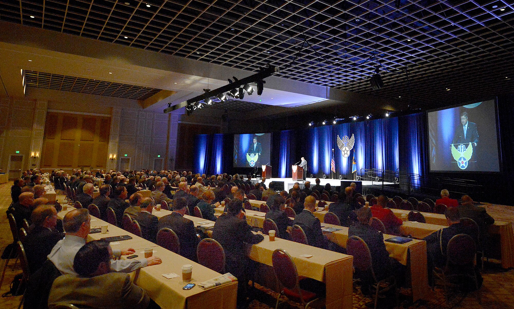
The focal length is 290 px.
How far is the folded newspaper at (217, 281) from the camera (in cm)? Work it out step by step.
Opposite edges: (198, 286), (234, 276)
Real size ≈ 30.5 cm
Size in the image = √((234 − 198)² + (286 − 276)²) = 37 px
Depth = focal length × real size ÷ size in the image = 290 × 30.5 ÷ 37 = 239.1 cm
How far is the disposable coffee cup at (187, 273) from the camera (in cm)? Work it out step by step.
Opposite edges: (187, 264), (187, 281)
Real size ≈ 13.9 cm
Size in the image = 281 − 264 = 17 px
Depth = focal length × real size ÷ size in the image = 290 × 13.9 ÷ 17 = 237.1 cm
